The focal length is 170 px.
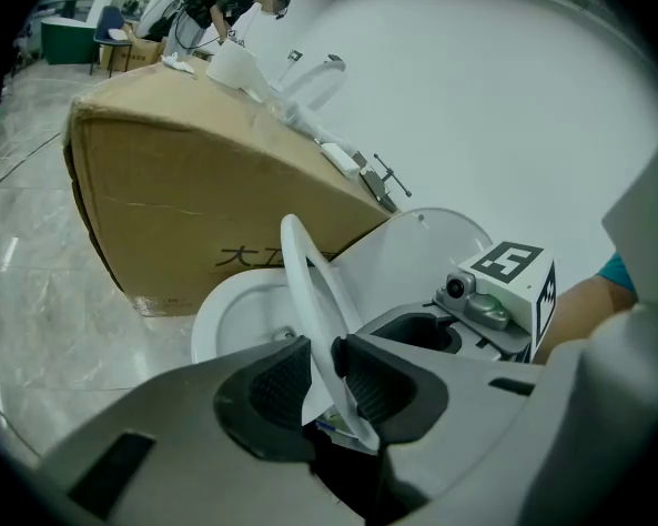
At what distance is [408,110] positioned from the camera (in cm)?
58.0

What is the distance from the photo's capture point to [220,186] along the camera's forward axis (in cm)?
17.4

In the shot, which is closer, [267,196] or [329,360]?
[329,360]

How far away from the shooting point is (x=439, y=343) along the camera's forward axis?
0.137 metres

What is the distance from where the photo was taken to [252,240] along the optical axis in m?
0.303

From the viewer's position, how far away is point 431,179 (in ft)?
1.849

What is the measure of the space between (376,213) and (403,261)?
0.458 ft

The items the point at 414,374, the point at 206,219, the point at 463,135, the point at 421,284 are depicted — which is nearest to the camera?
the point at 414,374

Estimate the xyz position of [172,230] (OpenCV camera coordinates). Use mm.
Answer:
(-235, -47, 193)

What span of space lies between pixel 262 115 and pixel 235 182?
20.6 centimetres

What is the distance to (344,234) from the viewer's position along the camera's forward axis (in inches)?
16.91

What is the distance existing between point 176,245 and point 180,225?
54mm

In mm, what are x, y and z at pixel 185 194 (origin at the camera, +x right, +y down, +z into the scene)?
(-177, -83, 158)

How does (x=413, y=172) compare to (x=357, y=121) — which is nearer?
(x=413, y=172)

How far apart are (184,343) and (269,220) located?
1.870 feet

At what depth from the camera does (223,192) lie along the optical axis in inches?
7.24

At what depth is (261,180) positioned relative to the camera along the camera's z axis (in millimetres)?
193

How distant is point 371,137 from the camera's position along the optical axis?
0.722 metres

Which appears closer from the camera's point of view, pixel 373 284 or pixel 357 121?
pixel 373 284

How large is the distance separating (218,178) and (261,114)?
22.2cm

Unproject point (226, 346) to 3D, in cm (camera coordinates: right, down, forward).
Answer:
(-22.3, 18.8, 31.6)

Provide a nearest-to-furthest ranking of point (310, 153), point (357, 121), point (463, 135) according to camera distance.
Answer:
point (310, 153) < point (463, 135) < point (357, 121)

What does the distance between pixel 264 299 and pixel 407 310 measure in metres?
0.390
